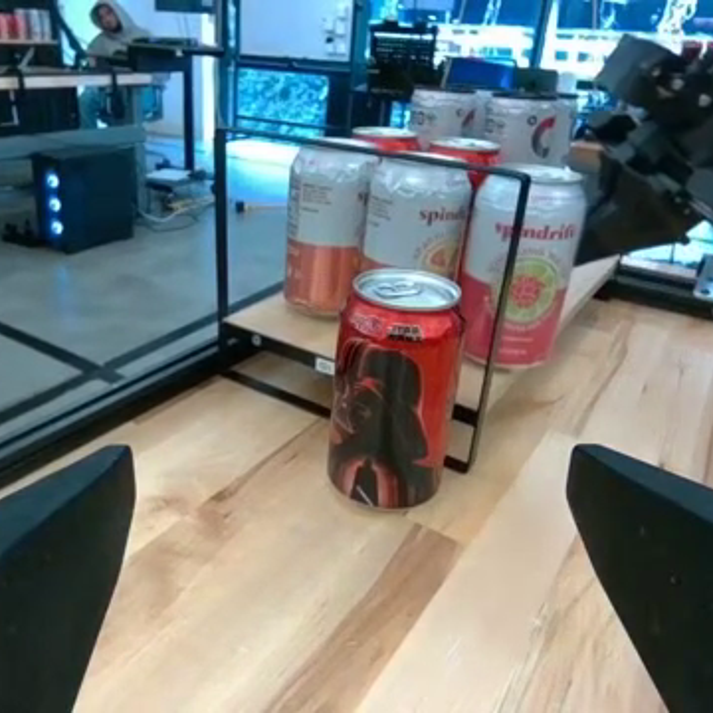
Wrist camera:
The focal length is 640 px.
Which would survive longer if the image were gradually cropped from the right: the red can @ (399, 347) or the silver can @ (527, 129)?
Answer:
the red can
Would a gripper moving from the white Spindrift can @ (420, 195) to the silver can @ (527, 129) need to go leftward in the frame?
Answer:
no
By the rule that equal-sized things look smaller with distance, which of two equal-sized objects at these positions would seem smallest, the silver can @ (527, 129) or the red can @ (399, 347)?
Answer:
the silver can
If a torch held at the camera lights two identical objects, which ends up lit more strongly, the red can @ (399, 347) or the silver can @ (527, 129)?
Answer:
the red can
